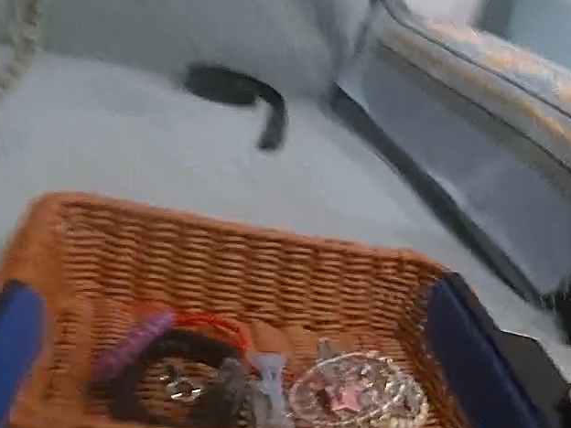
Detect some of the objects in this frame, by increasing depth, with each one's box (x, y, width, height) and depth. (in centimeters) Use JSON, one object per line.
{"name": "purple hair clip", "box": [91, 310, 85, 72], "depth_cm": 25.0}
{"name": "black strap", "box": [184, 64, 103, 88], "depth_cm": 101.2}

